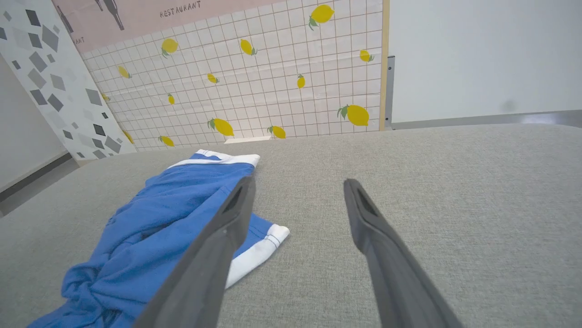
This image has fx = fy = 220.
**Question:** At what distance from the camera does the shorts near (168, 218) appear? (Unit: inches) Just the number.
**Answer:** 8.7

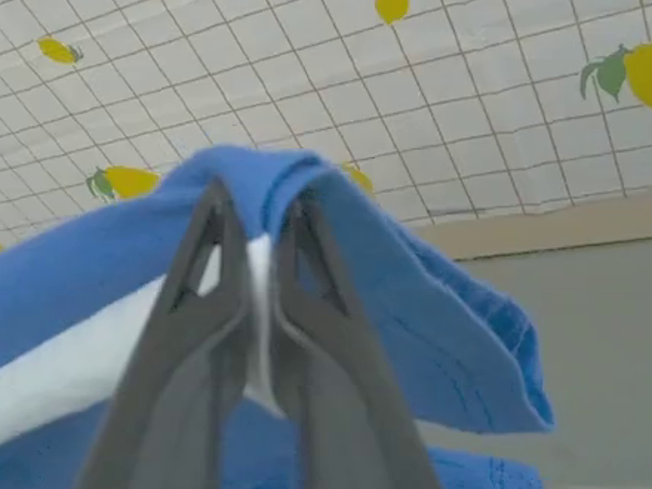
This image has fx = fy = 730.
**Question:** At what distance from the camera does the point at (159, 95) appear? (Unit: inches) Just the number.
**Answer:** 30.0

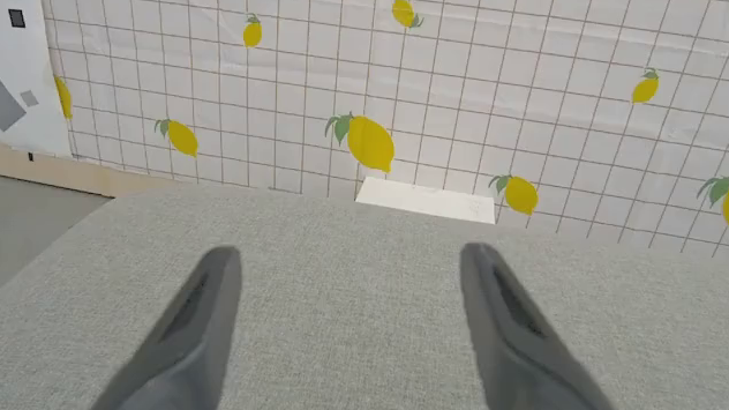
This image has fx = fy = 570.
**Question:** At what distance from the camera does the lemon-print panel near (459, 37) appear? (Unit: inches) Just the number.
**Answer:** 33.3

